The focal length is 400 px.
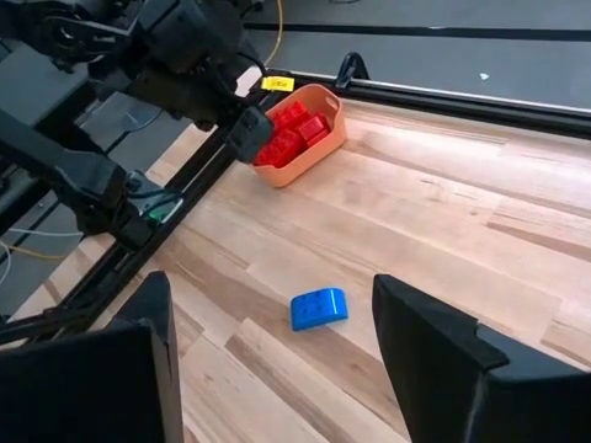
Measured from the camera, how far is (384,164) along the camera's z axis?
534 mm

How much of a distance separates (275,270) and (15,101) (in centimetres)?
82.0

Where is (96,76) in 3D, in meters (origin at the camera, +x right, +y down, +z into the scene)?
(-0.192, -0.139, 0.376)

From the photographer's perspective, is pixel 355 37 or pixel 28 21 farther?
pixel 355 37

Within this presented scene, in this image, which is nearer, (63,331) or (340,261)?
(340,261)

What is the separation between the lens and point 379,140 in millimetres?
561

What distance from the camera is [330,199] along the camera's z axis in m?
0.535

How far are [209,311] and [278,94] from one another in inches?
15.83

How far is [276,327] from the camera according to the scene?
17.97 inches

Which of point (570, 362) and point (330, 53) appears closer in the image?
point (570, 362)

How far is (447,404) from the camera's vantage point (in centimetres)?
7.2

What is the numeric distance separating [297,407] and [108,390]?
384 mm

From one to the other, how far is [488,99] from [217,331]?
444mm

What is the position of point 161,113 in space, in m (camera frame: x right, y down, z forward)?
(-0.923, -0.743, 2.718)

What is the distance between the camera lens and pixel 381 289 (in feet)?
0.325

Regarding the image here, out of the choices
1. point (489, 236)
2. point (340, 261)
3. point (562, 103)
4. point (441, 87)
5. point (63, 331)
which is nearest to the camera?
point (489, 236)

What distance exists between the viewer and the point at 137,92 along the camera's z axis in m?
0.380

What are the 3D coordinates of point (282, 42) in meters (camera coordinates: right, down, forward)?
(-0.089, -1.213, 2.695)

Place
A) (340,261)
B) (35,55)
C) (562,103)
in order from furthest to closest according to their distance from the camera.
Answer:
(562,103)
(35,55)
(340,261)

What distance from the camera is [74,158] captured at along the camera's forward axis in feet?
1.652

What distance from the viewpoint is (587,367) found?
32.5cm

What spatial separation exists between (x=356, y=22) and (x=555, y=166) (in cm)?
235.7

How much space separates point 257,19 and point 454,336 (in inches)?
132.45
